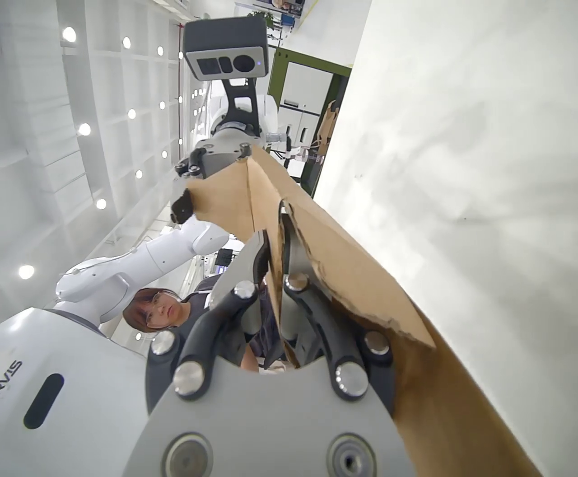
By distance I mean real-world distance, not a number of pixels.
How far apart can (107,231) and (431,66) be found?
609.1 centimetres

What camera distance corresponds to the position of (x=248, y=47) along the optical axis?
0.516 ft

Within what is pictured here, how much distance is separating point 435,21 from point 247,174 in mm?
331

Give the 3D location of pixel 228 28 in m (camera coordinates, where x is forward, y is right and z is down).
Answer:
(0.157, -0.040, -0.150)

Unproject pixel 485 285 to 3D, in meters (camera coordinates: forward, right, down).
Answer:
(0.168, 0.175, 0.052)

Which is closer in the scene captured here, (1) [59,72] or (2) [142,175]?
(1) [59,72]

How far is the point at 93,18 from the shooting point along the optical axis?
3527 mm

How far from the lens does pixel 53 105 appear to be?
3.38 metres

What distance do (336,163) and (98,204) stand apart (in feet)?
18.51

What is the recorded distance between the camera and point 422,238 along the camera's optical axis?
0.798 ft

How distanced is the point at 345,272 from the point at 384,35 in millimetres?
486

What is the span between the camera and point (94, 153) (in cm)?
426.4

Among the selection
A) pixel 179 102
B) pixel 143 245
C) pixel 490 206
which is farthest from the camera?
pixel 179 102

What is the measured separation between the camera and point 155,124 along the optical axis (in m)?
5.87

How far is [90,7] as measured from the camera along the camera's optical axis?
341.1 cm

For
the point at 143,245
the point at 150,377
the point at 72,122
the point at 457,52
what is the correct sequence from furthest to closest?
the point at 72,122, the point at 143,245, the point at 457,52, the point at 150,377

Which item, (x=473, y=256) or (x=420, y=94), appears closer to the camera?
(x=473, y=256)

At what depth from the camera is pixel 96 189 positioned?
176.83 inches

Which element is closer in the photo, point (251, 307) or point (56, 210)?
point (251, 307)

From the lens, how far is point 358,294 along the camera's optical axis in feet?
0.23

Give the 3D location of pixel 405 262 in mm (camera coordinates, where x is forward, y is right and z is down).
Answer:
(265, 158, 47)

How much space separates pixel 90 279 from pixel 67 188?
500.0 cm

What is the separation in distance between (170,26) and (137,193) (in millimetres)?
4795
